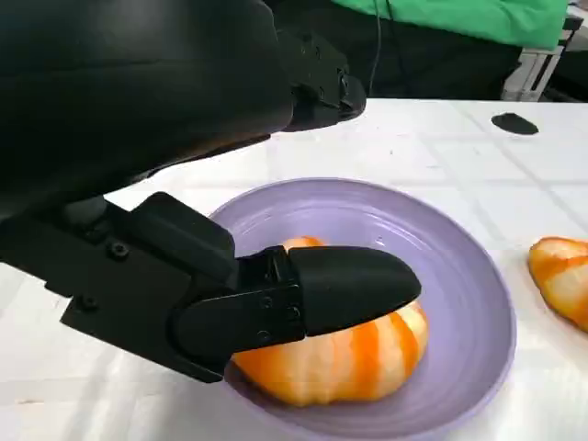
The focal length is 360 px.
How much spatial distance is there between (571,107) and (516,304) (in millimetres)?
459

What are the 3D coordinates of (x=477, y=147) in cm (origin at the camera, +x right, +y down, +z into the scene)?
(20.7, -8.7, 41.8)

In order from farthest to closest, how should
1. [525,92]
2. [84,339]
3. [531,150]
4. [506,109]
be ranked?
[525,92]
[506,109]
[531,150]
[84,339]

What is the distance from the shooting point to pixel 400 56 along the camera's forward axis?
65.9cm

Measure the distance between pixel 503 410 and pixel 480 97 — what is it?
683 mm

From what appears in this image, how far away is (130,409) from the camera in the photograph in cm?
17.5

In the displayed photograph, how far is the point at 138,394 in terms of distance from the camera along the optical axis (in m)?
0.180

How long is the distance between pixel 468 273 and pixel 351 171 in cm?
15.7

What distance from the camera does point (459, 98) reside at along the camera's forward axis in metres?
0.714

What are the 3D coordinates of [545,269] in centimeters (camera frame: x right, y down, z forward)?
(16.7, 3.3, 24.3)

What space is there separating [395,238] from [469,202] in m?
0.107

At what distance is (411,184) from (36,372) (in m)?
0.316

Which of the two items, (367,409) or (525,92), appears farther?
(525,92)

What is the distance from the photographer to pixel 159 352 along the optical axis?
105mm

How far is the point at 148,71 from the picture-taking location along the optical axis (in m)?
0.060

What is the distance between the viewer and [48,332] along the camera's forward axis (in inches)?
8.03

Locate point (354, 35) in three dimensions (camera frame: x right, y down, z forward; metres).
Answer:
(0.097, -0.330, 0.633)

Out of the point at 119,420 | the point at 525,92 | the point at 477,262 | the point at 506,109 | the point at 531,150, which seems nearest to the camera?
the point at 119,420

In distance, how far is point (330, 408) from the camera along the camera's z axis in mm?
171

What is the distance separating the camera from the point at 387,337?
6.61 inches

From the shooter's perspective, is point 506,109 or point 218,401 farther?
point 506,109

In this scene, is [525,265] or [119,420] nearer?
[119,420]

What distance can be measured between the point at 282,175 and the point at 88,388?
0.227 meters
